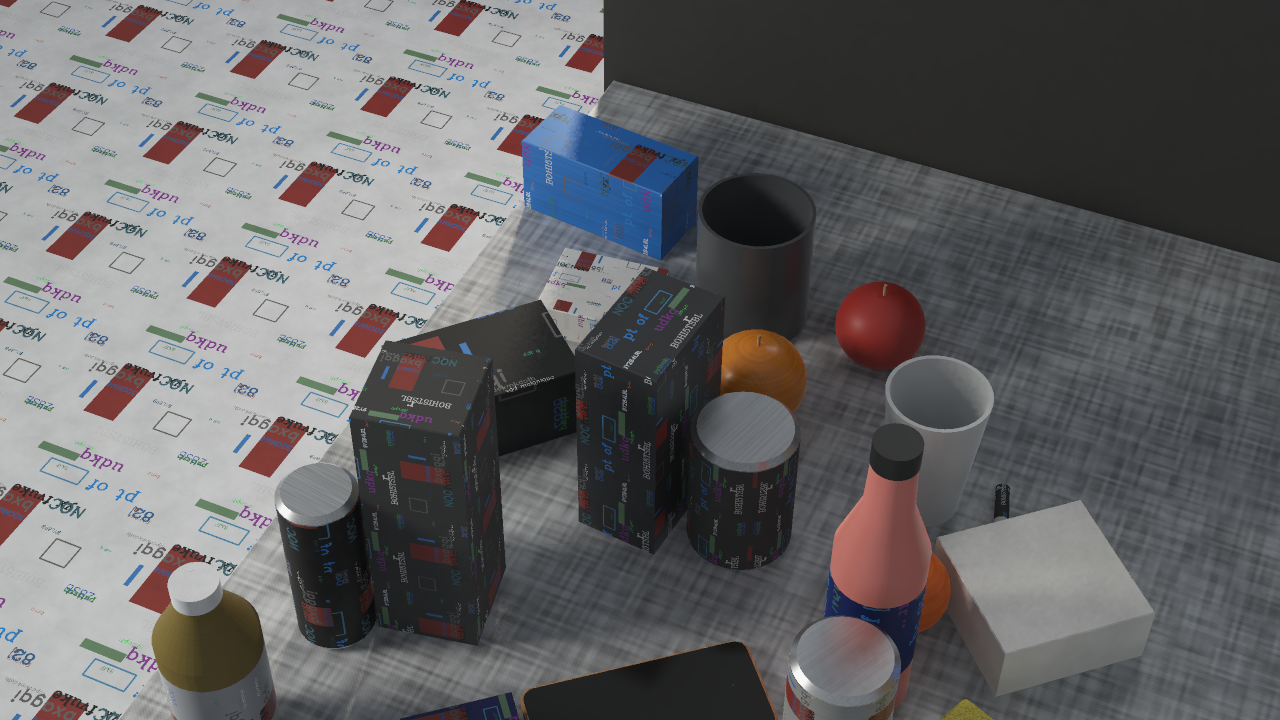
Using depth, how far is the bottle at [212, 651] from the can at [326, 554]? 0.4 ft.
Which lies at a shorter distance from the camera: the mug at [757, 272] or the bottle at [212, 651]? The bottle.
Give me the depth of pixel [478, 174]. 10.0 ft.
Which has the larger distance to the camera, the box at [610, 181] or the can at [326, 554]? The box.
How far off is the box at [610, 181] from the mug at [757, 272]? 0.6 ft.
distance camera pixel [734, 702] 4.0 ft.
